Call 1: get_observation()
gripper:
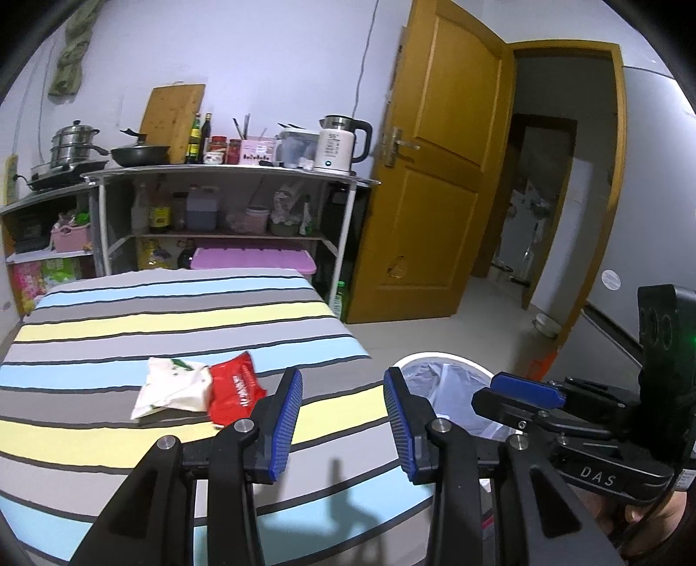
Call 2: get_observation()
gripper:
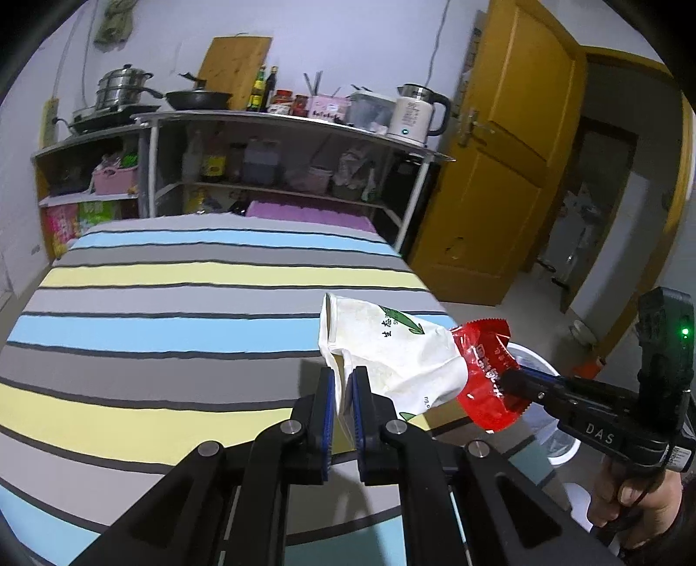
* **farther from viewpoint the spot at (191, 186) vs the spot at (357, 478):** the spot at (191, 186)
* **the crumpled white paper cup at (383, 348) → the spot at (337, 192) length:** 1.13 meters
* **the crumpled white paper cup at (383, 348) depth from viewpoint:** 0.15 meters
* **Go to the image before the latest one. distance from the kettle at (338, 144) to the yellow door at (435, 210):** 0.63 meters
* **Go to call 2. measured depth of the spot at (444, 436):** 0.20 meters
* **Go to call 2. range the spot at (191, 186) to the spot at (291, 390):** 1.25 meters
